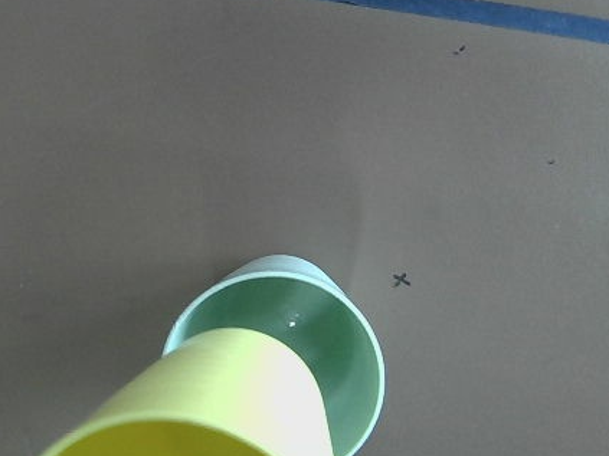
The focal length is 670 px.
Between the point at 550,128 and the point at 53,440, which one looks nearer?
the point at 550,128

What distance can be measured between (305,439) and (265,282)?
14.1 cm

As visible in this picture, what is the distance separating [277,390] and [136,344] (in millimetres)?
155

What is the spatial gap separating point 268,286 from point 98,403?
0.10 meters

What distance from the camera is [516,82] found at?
0.29 meters

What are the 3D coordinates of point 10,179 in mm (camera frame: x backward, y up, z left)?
(-302, 23, 136)

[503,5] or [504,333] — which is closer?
[503,5]

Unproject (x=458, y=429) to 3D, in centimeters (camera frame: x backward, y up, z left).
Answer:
(-32.0, -9.4, -7.2)

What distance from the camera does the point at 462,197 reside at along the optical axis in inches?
11.92

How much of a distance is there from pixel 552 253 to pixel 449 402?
0.08 metres

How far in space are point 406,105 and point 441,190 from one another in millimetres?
41

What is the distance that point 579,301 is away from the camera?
310mm

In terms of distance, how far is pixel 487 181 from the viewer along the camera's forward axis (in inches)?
11.88

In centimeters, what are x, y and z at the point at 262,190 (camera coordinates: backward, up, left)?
(-30.2, 1.7, 1.9)

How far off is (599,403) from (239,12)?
0.24 m

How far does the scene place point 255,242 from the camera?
30.6 cm

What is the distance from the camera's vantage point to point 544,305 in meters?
0.31

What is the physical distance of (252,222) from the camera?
0.30 meters

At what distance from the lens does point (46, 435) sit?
12.63 inches

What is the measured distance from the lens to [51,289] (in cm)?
31.0

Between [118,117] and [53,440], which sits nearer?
[118,117]
